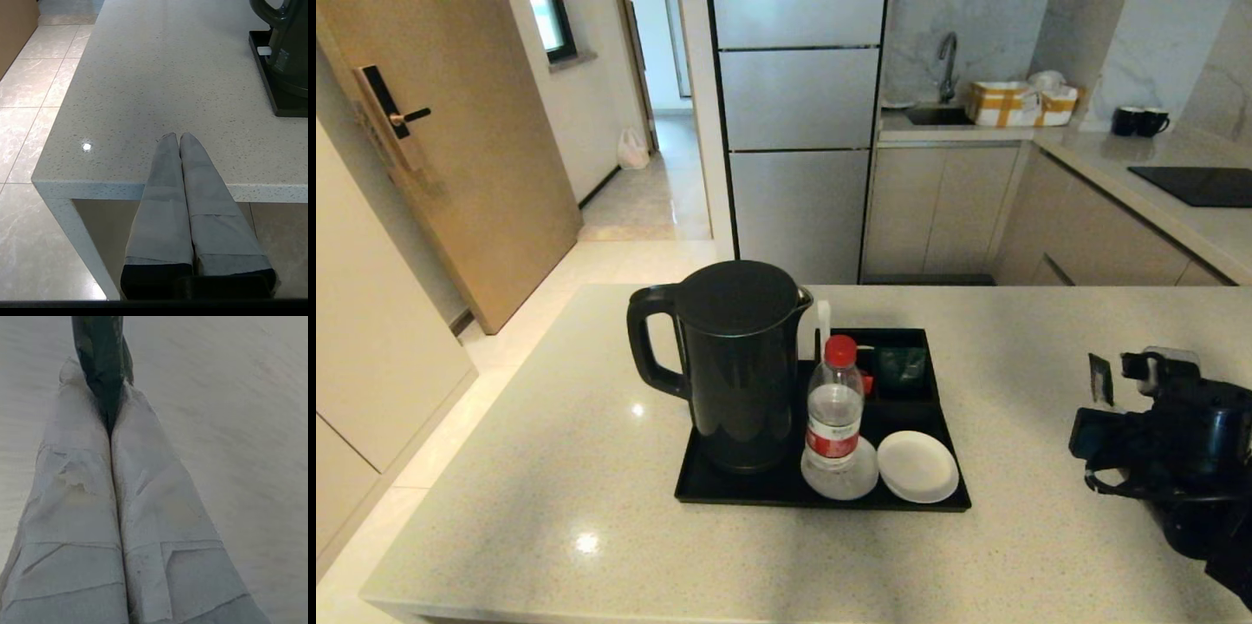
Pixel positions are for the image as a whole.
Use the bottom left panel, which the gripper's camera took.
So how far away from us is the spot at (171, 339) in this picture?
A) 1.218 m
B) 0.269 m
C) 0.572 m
B) 0.269 m
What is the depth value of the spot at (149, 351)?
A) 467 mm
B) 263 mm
B) 263 mm
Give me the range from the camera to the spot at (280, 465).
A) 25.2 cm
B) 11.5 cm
A) 25.2 cm
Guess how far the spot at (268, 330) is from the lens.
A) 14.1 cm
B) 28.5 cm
B) 28.5 cm
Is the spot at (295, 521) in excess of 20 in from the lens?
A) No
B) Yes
A) No
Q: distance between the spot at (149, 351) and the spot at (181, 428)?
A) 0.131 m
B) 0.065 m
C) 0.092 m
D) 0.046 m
D) 0.046 m
